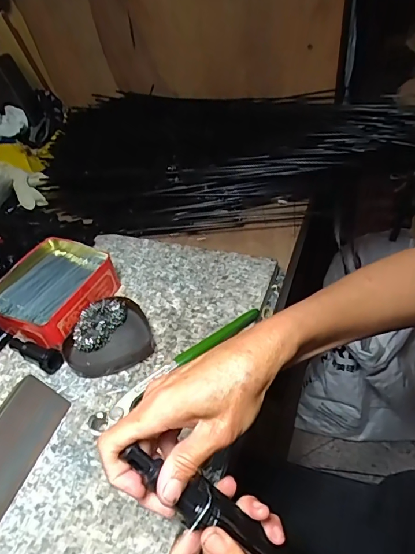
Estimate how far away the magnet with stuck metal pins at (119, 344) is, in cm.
45.9
